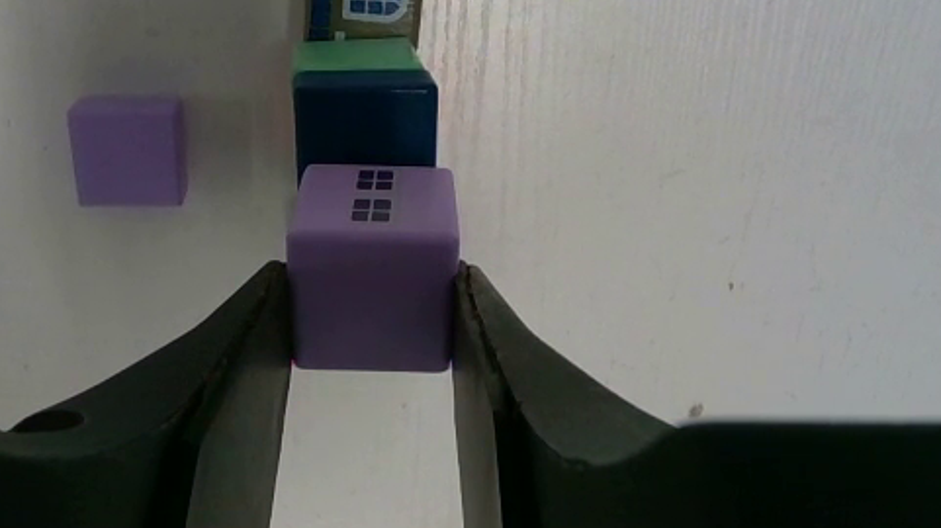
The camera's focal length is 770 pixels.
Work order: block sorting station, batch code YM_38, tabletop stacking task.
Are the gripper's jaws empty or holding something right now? The gripper's jaws are holding something between them.
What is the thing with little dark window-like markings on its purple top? It is a purple toy block with small windows printed on it.
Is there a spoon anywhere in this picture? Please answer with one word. No
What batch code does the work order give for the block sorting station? The work order gives the batch code as YM_38.
Project the fingertip-to-loose purple cube at (128, 149) vector onto the approach axis: how long is it? ~65 millimetres
